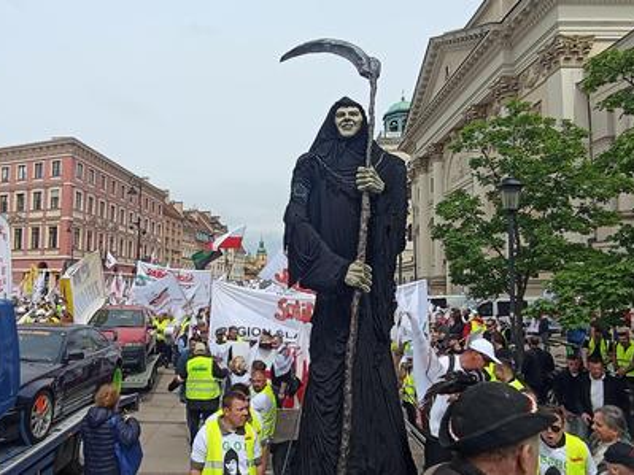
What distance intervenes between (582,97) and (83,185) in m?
50.9

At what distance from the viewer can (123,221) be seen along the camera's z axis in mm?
75889

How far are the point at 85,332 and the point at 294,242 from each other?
25.6 feet

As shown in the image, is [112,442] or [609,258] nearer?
[112,442]

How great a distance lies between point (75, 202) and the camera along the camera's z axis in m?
63.9

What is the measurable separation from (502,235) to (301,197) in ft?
58.0

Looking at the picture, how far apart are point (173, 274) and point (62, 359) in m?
9.71

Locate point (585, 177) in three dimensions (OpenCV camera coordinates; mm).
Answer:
(6276, -1416, 15164)

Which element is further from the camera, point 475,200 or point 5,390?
point 475,200

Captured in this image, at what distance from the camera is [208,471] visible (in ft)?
16.2

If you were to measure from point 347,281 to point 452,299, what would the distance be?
120 feet

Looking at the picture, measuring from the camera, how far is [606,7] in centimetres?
3227

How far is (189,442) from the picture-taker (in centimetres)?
1003

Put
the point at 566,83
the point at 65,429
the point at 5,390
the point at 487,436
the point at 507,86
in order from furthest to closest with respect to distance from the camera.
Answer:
the point at 507,86, the point at 566,83, the point at 65,429, the point at 5,390, the point at 487,436

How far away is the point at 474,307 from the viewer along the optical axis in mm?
32221

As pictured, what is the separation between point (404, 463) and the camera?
3782mm

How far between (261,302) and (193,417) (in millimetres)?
2670

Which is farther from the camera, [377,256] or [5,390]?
[5,390]

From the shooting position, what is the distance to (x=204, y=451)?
4.99 meters

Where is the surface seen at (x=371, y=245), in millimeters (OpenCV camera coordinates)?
(332, 50, 3945)

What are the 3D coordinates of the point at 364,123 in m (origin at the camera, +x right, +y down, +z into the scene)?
(0.30, -0.74, 4.08)

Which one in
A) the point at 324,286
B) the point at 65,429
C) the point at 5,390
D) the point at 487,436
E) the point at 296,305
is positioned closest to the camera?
the point at 487,436

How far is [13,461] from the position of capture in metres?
5.63
